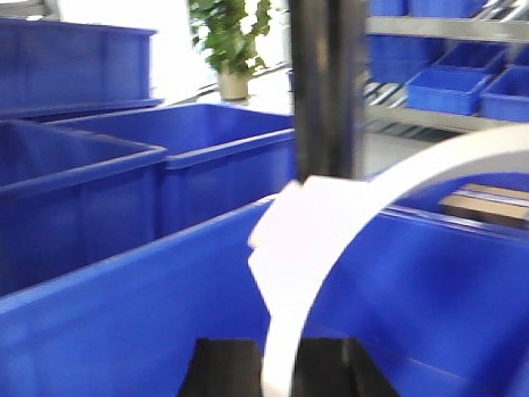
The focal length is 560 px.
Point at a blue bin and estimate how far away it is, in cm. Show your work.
Position in the image: (9, 66)
Edge pixels: (36, 114), (41, 20)
Size in the image = √((41 - 36)² + (114 - 20)²) = 94 px
True size ≈ 18.2 cm
Distance = focal length · true size / size in the image = 560 · 18.2 / 94 = 108.4 cm
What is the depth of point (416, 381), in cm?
57.0
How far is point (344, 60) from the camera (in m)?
0.839
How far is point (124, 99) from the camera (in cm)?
123.7
